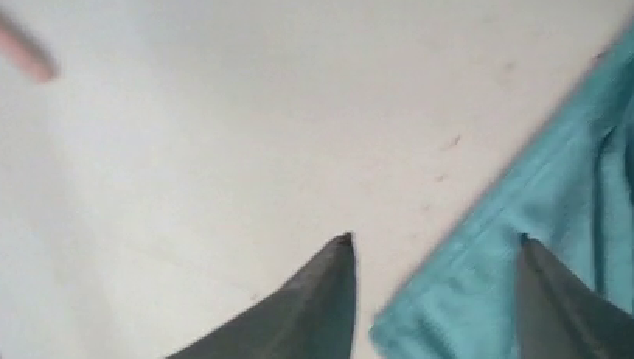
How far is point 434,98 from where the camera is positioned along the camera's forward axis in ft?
0.678

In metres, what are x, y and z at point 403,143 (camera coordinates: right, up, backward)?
(0.029, 0.012, -0.224)

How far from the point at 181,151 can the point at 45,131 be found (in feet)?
0.380

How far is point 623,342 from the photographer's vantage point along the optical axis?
82 millimetres

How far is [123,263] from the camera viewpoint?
407mm

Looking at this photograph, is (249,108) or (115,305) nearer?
(249,108)

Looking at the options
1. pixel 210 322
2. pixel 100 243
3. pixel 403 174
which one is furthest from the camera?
pixel 100 243

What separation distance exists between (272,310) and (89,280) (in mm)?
375

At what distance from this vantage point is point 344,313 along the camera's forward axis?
118 mm

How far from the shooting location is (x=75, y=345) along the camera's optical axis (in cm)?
52.5

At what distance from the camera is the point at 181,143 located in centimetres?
31.3

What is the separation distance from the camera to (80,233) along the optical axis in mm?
428

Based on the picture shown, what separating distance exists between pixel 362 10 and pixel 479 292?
104 mm

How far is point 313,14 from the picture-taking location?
0.226 metres

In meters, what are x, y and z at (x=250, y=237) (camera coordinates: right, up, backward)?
(-0.028, -0.026, -0.310)

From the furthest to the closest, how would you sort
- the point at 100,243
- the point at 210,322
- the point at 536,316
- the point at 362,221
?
the point at 100,243 → the point at 210,322 → the point at 362,221 → the point at 536,316

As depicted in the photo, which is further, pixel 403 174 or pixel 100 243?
pixel 100 243

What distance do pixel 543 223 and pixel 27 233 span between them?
38.2cm

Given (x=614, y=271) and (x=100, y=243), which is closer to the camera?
(x=614, y=271)

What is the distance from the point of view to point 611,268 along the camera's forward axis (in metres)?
0.188

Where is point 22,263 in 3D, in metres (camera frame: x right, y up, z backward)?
(-0.202, -0.058, -0.514)

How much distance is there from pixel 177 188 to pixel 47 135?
0.107 m
